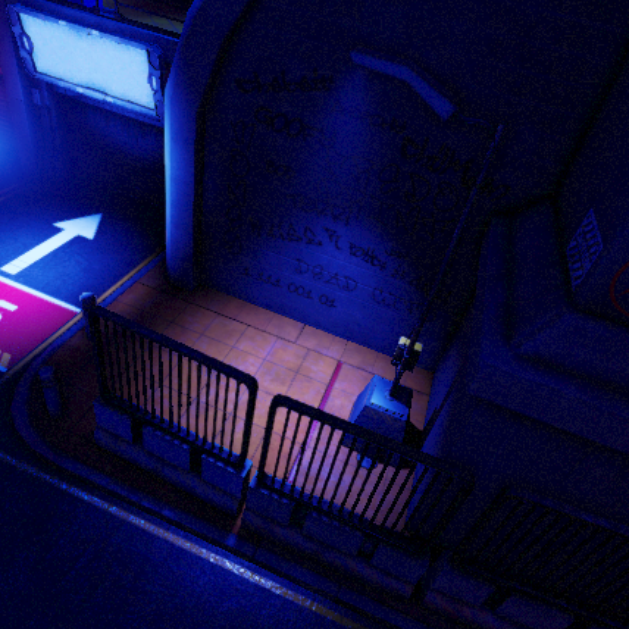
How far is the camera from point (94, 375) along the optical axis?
8699 millimetres

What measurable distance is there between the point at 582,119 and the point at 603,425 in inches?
166

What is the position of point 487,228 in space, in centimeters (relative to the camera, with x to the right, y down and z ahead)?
(280, -143, 740)

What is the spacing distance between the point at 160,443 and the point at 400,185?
5469 millimetres

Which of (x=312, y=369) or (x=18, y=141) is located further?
(x=18, y=141)

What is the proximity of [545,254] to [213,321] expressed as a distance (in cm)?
669

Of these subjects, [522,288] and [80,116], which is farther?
[80,116]

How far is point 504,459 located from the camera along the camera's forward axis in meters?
5.95

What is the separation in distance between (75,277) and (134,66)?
4784mm

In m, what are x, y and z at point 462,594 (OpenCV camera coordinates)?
(1.94, 3.57, 6.56)

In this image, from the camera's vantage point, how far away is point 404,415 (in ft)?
25.9

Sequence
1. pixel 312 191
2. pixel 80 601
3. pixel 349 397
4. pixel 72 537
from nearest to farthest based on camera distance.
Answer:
pixel 80 601 → pixel 72 537 → pixel 312 191 → pixel 349 397

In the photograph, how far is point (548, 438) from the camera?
18.0ft

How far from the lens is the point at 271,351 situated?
9780mm

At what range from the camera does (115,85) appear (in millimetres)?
10175

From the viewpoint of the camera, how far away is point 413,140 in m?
7.22

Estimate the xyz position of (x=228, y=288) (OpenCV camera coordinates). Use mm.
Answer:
(-1921, -651, 10682)

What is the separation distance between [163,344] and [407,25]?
5.48 metres

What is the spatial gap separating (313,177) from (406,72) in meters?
3.55

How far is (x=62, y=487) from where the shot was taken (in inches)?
294

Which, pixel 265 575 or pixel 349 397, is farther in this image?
pixel 349 397

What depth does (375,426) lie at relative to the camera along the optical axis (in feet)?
26.5

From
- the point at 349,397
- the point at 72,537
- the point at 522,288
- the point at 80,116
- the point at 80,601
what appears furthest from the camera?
the point at 80,116
